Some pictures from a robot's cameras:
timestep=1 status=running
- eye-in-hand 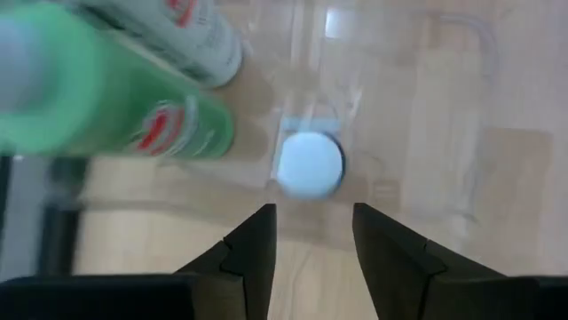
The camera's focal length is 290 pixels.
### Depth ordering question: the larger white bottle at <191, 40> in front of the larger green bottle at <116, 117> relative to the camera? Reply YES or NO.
NO.

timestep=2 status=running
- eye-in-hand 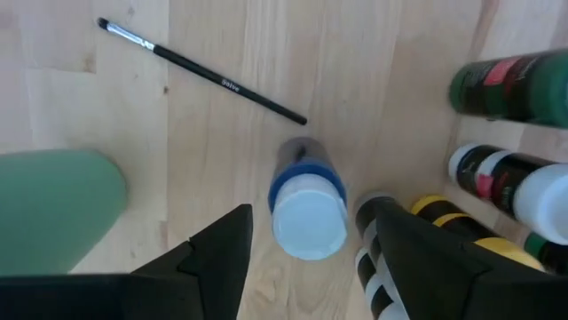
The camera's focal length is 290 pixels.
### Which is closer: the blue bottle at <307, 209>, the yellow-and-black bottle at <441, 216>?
The blue bottle.

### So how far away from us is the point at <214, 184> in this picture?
Approximately 198 mm.

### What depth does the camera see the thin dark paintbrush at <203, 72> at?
Approximately 176 mm.

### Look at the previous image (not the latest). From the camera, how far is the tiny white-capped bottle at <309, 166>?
Approximately 105 mm.

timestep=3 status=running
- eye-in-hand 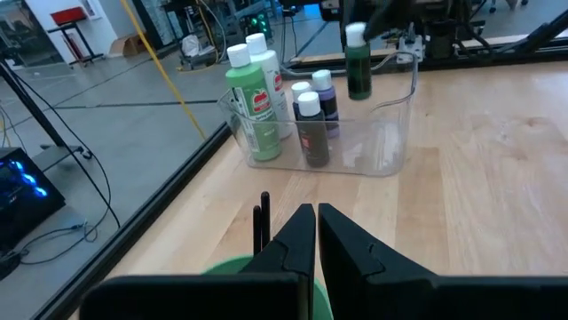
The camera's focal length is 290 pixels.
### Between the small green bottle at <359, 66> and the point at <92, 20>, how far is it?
Approximately 6344 mm.

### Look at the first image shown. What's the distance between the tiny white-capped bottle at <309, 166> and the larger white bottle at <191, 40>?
Approximately 95 mm.

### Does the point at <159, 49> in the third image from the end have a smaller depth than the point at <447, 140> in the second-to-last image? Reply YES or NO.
YES.

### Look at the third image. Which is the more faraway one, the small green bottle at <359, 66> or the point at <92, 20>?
The point at <92, 20>.

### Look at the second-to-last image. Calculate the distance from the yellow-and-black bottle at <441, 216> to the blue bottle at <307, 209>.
Approximately 112 mm.

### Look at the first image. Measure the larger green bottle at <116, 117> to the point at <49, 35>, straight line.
Approximately 27 mm.

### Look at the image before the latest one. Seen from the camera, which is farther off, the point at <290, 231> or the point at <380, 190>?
The point at <380, 190>.

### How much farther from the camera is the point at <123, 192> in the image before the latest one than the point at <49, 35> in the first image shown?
118 mm.

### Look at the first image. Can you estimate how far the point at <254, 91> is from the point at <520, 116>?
Approximately 182 mm.

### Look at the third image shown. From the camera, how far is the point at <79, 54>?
Approximately 5205 mm.

